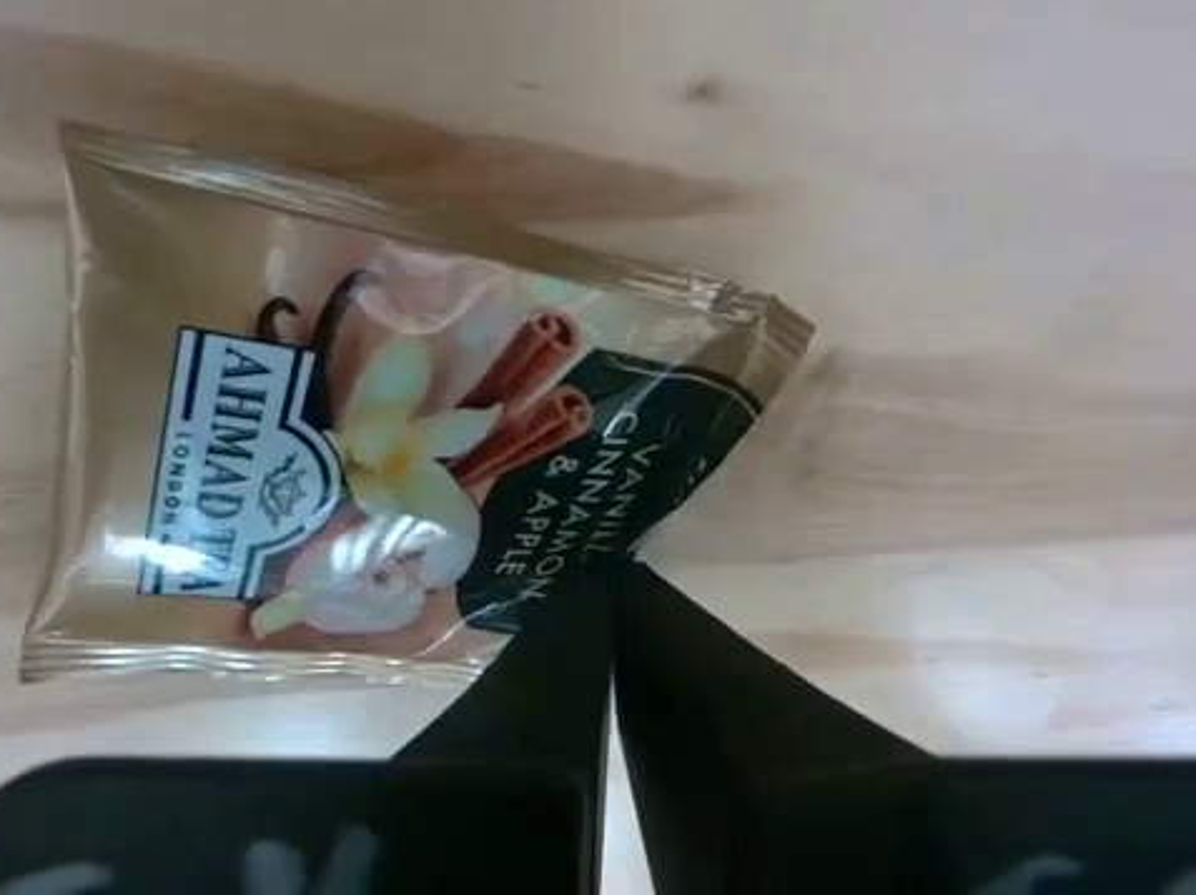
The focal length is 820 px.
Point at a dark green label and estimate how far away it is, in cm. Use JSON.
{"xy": [572, 507], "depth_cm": 9.8}
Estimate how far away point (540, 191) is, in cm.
8.4
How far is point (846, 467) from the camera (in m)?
0.110
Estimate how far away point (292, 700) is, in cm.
11.0
